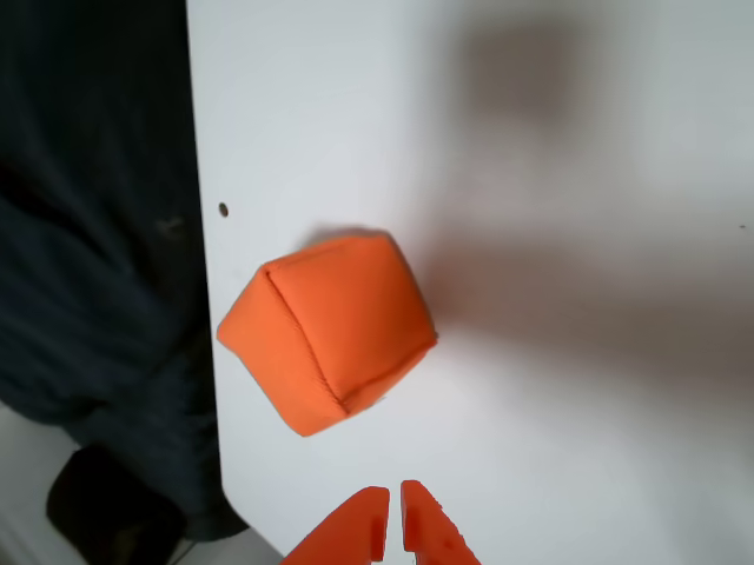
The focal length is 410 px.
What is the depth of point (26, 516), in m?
0.679
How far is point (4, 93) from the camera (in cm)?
26.6
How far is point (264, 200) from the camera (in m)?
0.205
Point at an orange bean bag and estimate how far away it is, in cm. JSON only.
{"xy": [328, 326], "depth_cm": 13.6}
